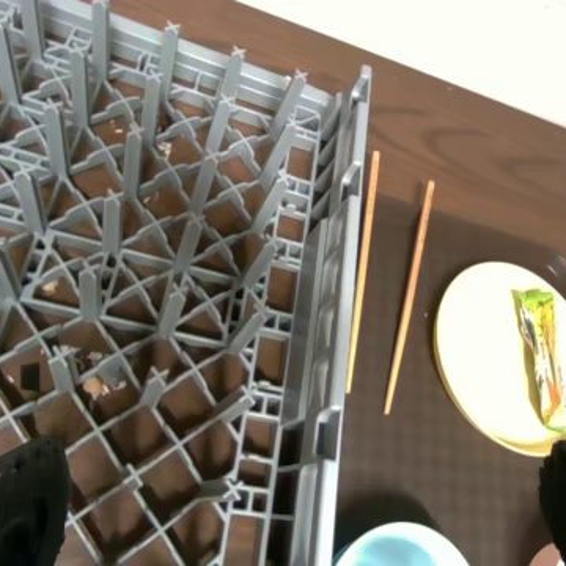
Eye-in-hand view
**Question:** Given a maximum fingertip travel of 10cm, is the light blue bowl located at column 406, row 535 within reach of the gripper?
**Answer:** no

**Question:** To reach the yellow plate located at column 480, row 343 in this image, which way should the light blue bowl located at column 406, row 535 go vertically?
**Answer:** up

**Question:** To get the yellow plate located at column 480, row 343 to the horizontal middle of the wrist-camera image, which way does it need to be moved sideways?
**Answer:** left

